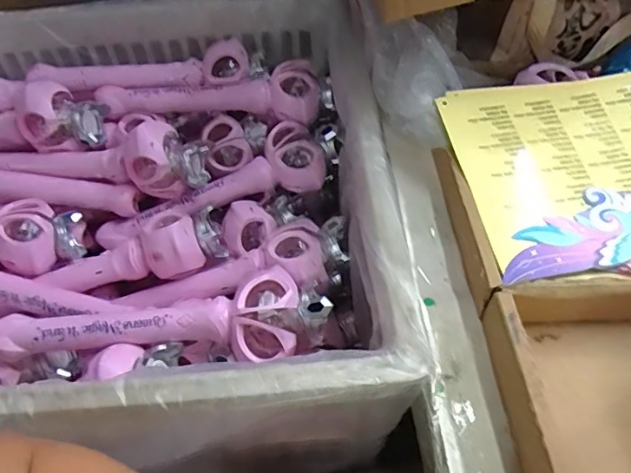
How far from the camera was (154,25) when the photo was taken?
74.9 centimetres

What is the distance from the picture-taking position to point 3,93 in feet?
2.545

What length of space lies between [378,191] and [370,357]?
175 millimetres

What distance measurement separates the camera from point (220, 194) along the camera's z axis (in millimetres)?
734

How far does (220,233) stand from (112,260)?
0.140 metres

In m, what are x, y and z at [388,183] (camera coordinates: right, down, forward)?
(0.074, -0.054, 0.536)

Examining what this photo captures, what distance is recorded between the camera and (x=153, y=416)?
41.1 cm

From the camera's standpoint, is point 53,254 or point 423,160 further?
point 53,254

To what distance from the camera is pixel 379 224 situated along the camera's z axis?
1.663ft

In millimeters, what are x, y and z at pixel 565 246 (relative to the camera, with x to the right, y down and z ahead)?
(221, 9, 473)

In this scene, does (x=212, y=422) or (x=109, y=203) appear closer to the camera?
(x=212, y=422)

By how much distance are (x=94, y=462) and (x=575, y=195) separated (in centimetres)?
46.8

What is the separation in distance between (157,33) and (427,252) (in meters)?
0.525

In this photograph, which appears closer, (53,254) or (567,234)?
(567,234)

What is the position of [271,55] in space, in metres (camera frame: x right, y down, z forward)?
(-0.073, -0.294, 0.845)

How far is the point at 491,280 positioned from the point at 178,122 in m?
0.529

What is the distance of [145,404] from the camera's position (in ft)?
1.339

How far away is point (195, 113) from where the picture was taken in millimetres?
781

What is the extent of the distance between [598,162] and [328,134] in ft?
1.096

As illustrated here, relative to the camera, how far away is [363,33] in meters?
0.625

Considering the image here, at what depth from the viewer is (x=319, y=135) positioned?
738 mm

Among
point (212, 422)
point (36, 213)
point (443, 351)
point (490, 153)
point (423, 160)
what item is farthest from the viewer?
point (36, 213)

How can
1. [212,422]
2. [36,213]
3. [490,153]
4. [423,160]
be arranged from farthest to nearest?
[36,213] > [423,160] > [490,153] > [212,422]
